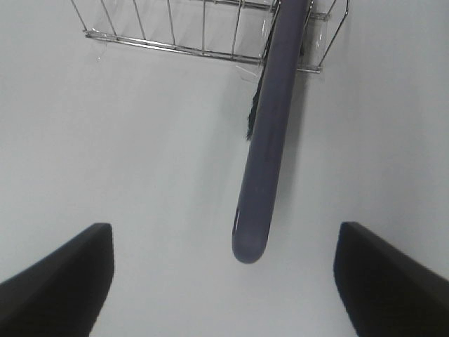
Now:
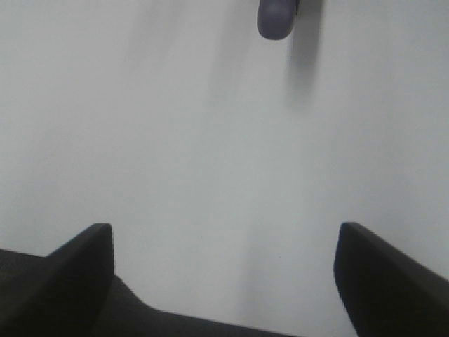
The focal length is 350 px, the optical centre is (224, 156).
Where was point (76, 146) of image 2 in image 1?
hidden
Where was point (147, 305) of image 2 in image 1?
out of view
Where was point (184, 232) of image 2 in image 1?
out of view
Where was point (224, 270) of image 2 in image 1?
out of view
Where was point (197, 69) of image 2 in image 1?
[181, 212]
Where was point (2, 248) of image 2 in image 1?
out of view
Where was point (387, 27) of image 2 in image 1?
[359, 170]
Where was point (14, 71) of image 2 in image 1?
[6, 213]
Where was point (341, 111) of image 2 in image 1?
[312, 259]
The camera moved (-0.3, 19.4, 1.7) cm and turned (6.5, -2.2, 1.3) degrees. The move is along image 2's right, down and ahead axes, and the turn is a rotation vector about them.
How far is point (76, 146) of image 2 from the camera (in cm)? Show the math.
Match in image 1: hidden, so can't triangulate
Depth ≈ 33.2 cm
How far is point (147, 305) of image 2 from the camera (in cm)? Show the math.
Match in image 1: out of view, so can't triangulate
Depth ≈ 28.4 cm
